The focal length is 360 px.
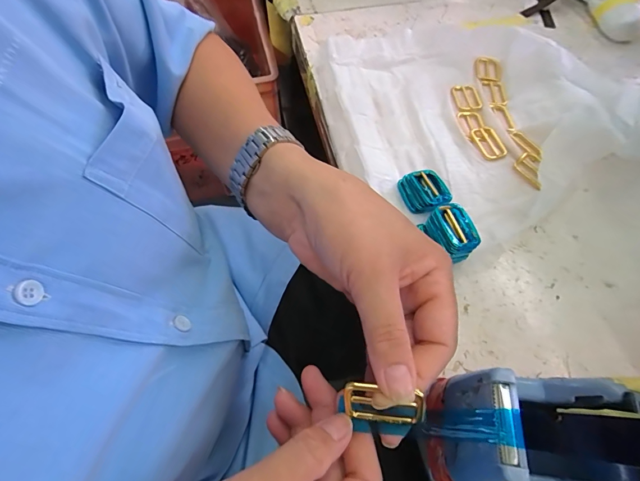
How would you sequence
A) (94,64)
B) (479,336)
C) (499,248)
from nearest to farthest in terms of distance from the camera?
(94,64) → (479,336) → (499,248)

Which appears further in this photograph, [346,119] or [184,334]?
[346,119]

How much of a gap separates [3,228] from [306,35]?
495 mm

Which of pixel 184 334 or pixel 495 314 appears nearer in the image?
pixel 184 334

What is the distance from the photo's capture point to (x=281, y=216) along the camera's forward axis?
234 mm

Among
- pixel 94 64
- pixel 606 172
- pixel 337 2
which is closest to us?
pixel 94 64

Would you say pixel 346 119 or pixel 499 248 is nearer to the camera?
pixel 499 248

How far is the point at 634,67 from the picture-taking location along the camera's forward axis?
494mm

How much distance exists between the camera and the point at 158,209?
214mm

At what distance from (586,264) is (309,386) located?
28.7cm

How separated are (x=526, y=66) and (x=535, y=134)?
0.121 metres

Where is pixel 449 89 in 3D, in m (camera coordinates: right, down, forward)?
(0.167, -0.194, 0.466)

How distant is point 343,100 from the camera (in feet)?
1.414

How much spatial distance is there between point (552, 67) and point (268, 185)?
424mm

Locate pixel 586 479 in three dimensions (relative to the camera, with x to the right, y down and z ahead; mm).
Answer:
(148, 133, 202)

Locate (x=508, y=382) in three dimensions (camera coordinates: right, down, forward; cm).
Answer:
(10.5, 7.9, 20.1)

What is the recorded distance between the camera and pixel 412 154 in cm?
40.6

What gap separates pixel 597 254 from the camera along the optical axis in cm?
34.7

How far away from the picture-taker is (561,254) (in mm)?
346

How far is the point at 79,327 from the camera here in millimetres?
175

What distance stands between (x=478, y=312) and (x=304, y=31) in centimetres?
45.9

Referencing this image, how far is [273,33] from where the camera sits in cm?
101.8

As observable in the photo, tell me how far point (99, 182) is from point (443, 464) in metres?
0.262
